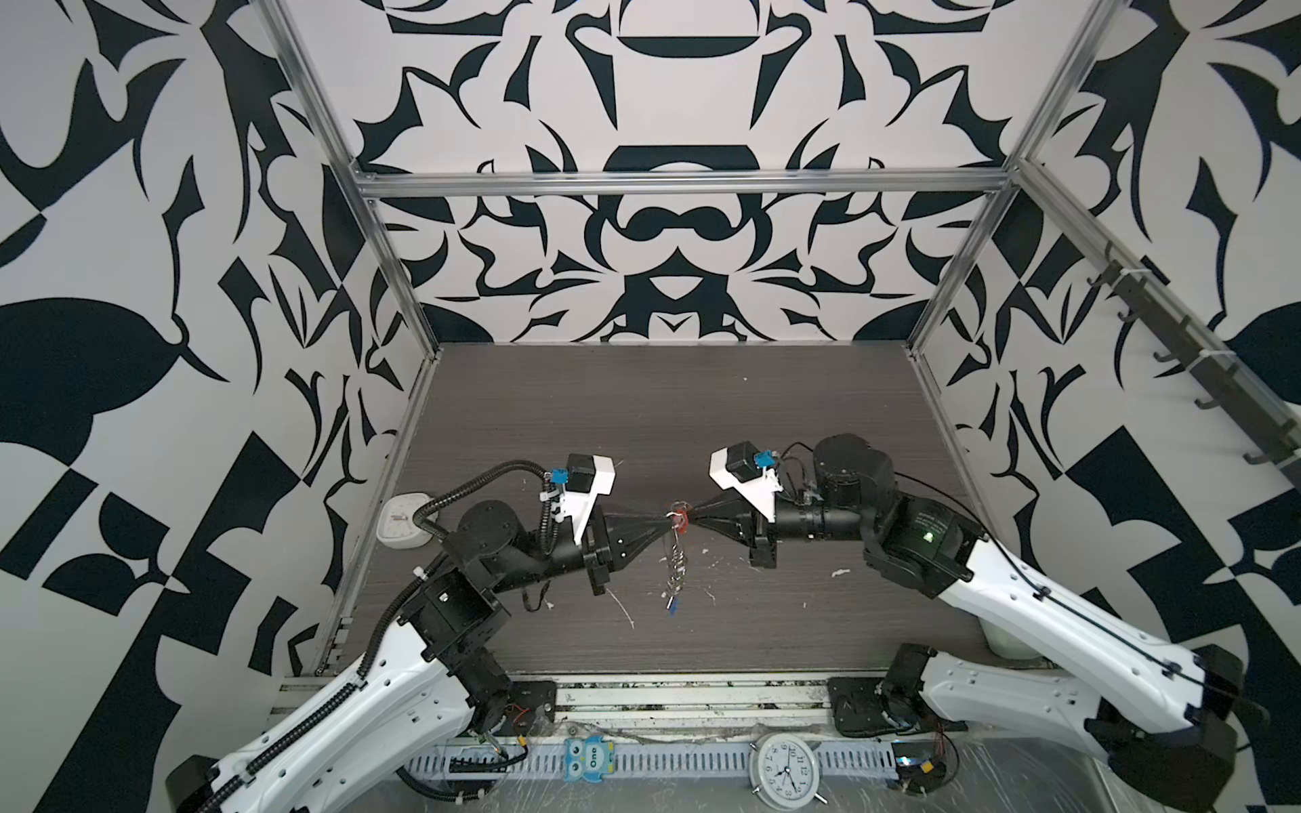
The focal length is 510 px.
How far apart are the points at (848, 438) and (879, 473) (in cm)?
5.1
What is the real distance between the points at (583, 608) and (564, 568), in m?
0.343
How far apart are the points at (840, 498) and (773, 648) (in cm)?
42.4
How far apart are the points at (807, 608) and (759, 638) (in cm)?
9.8
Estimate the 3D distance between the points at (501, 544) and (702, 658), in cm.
47.3
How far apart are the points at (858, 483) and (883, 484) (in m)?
0.021
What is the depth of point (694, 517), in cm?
59.5
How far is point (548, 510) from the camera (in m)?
0.519
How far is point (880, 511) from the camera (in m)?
0.491
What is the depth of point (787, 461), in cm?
54.8
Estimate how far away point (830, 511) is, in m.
0.534
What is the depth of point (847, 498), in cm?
50.0
